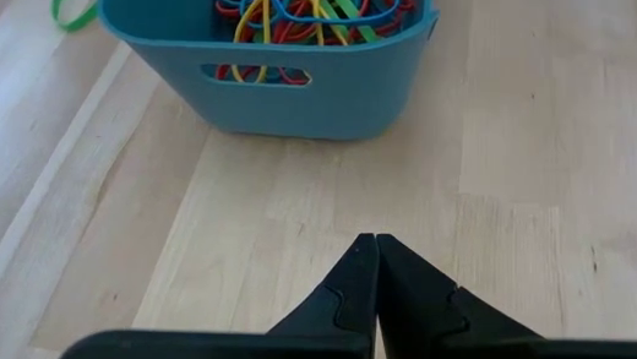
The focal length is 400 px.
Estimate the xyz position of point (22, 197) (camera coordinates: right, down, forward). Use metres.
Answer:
(-0.169, 0.011, 0.228)

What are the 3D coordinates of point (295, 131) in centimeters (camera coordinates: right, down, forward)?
(-1.2, -2.5, 20.5)

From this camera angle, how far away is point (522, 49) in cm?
23.3

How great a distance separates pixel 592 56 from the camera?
0.736ft

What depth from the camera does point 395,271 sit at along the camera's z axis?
0.269 ft

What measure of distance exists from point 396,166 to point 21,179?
0.711 ft

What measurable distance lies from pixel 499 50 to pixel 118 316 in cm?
25.2

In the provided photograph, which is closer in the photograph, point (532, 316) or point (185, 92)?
point (532, 316)

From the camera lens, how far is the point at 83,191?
0.224 meters

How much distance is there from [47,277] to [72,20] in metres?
0.200

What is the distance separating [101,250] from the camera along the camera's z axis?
0.675 ft

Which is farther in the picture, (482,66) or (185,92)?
(482,66)

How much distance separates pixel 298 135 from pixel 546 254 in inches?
5.19

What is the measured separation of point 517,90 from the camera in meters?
0.220

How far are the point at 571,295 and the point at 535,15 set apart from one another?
17.4cm

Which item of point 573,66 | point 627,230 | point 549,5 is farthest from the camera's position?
point 549,5

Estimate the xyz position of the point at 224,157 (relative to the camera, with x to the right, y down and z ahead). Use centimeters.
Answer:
(-5.2, -1.2, 22.4)

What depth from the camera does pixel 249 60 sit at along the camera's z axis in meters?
0.155

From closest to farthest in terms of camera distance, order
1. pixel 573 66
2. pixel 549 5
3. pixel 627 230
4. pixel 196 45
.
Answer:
1. pixel 196 45
2. pixel 627 230
3. pixel 573 66
4. pixel 549 5

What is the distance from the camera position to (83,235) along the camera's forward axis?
211 millimetres

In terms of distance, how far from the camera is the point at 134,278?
196 millimetres

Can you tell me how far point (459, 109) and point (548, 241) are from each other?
0.272 ft
